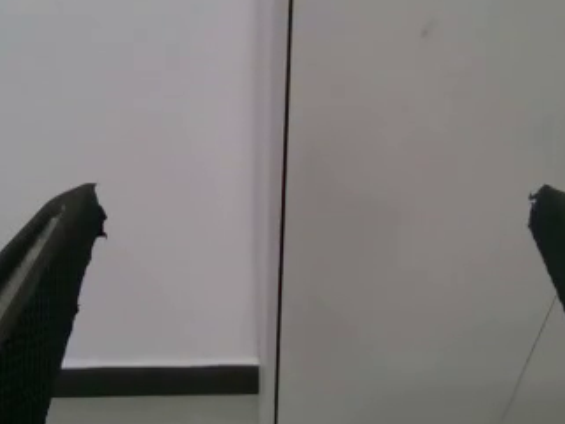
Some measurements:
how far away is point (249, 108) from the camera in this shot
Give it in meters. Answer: 0.725m or so.
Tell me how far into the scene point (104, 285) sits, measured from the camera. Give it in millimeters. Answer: About 897mm.
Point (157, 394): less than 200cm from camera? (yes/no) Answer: Yes.
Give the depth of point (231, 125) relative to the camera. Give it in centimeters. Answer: Somewhere near 75.9cm.
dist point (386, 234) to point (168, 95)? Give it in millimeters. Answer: 372mm
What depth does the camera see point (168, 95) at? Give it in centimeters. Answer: It's roughly 73.2cm from the lens.
